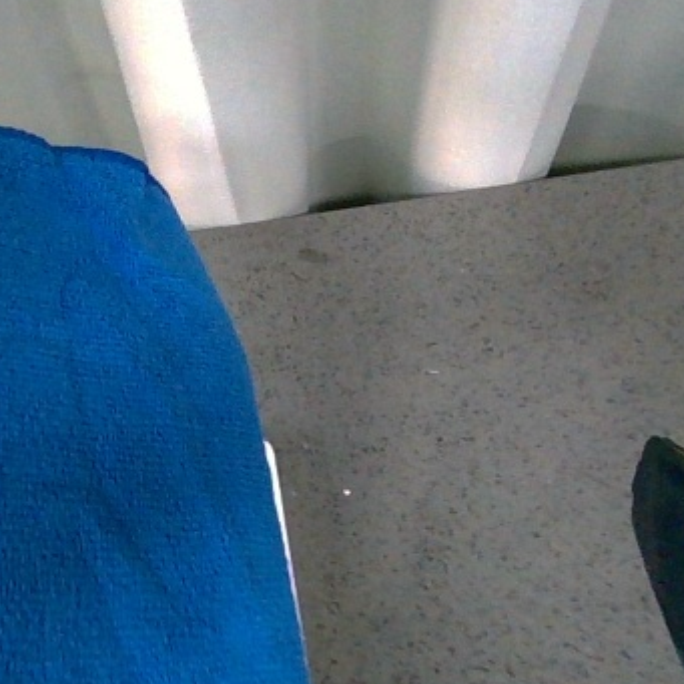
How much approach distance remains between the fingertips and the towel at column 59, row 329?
approx. 4.6 in
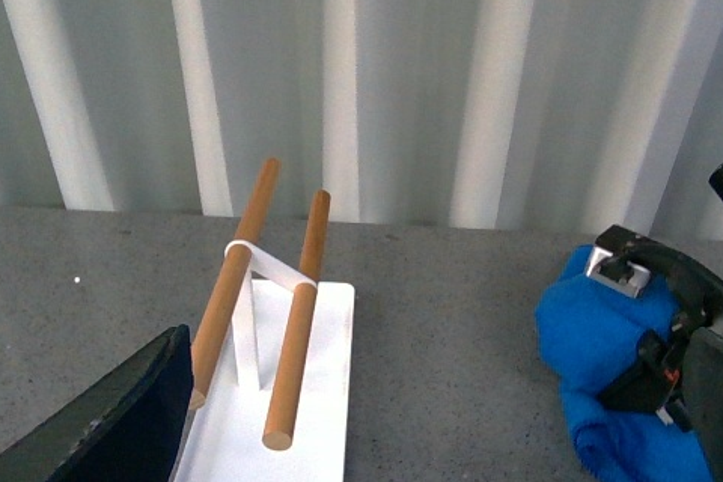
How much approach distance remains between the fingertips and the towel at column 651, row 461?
approx. 6.8 in
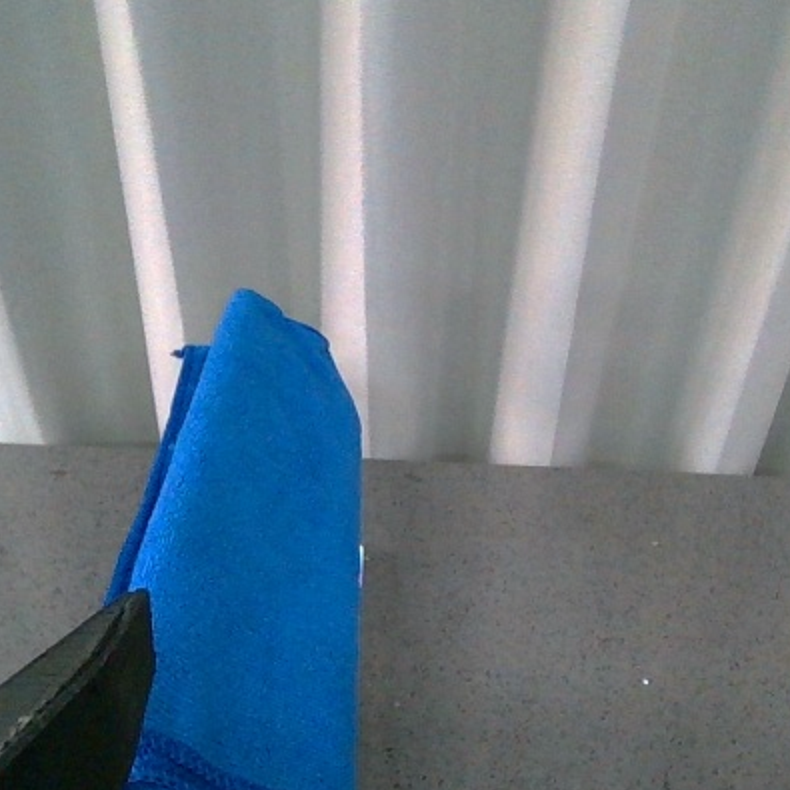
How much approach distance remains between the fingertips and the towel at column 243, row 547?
approx. 7.2 in
